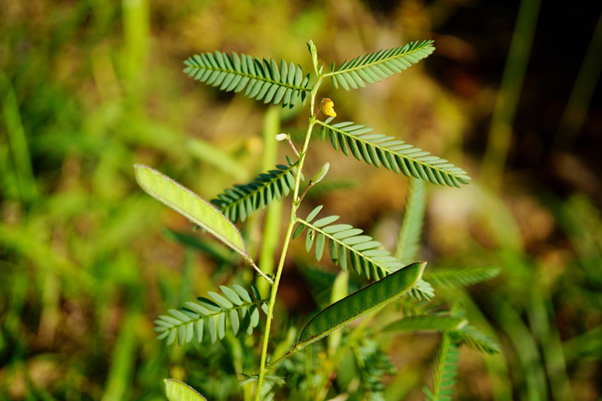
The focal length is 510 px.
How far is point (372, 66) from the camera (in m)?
0.132
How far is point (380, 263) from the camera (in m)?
0.129
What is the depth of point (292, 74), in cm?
13.3
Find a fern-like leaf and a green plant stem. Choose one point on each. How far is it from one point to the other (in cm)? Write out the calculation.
Fern-like leaf: pixel (392, 154), depth: about 12.8 cm
Green plant stem: pixel (286, 242), depth: about 12.2 cm
Difference in the image plane: about 3.4 cm
Depth difference = 12.8 - 12.2 = 0.6 cm
Distance = sqrt(difference in the image plane^2 + depth difference^2) = sqrt(3.4^2 + 0.6^2) = 3.5 cm
